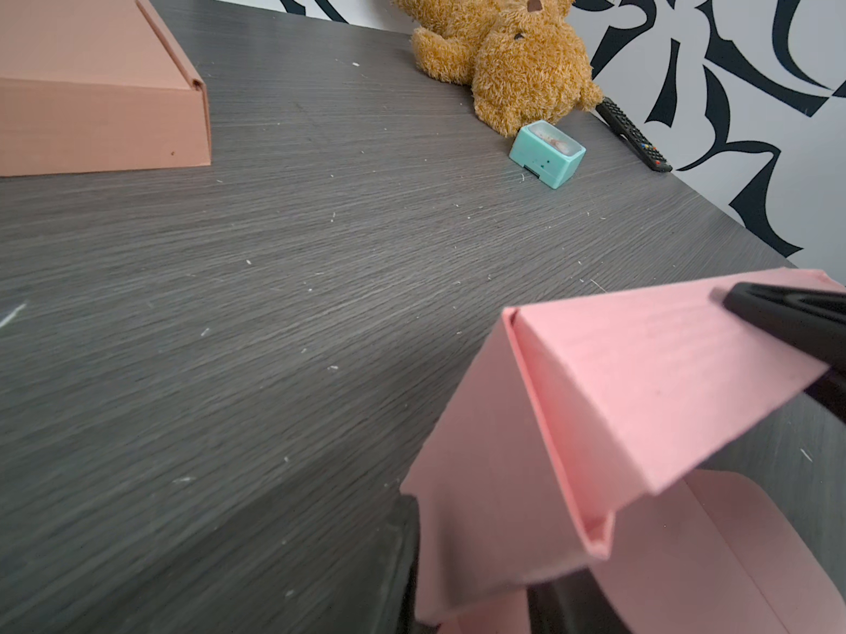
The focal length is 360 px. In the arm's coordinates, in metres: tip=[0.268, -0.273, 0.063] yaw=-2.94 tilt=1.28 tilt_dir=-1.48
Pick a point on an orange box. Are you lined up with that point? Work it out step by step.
Orange box: at (71, 88)
Where the gripper would land if it went straight down: (465, 518)
Offset right in the picture ≈ -0.179 m
Offset up in the picture ≈ 0.146 m
Picture right, in the arm's axes = (cos(yaw), sin(yaw)) = (cos(-2.94), sin(-2.94)) = (-0.980, -0.200)
Picture up, in the arm's axes = (-sin(yaw), cos(yaw)) = (0.200, -0.980)
Move = offset right · picture right + offset up · picture up = -0.179 · (-0.980, -0.200) + 0.146 · (0.200, -0.980) = (0.205, -0.107) m
Target = tip + move = (0.268, -0.273) + (0.205, -0.107) = (0.473, -0.380) m
Length of the move = √(0.205² + (-0.107)²) = 0.231 m
Lined up (within 0.02 m)? 0.231 ≥ 0.02, so no
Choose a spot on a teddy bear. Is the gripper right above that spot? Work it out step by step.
Teddy bear: at (506, 48)
Where the gripper would land if it went straight down: (465, 518)
Offset right in the picture ≈ 0.037 m
Offset up in the picture ≈ 0.414 m
Picture right, in the arm's axes = (cos(yaw), sin(yaw)) = (cos(-2.94), sin(-2.94)) = (-0.980, -0.200)
Picture up, in the arm's axes = (-sin(yaw), cos(yaw)) = (0.200, -0.980)
Move = offset right · picture right + offset up · picture up = 0.037 · (-0.980, -0.200) + 0.414 · (0.200, -0.980) = (0.047, -0.413) m
Target = tip + move = (0.268, -0.273) + (0.047, -0.413) = (0.315, -0.686) m
Length of the move = √(0.047² + (-0.413)²) = 0.416 m
Lined up (within 0.02 m)? 0.416 ≥ 0.02, so no
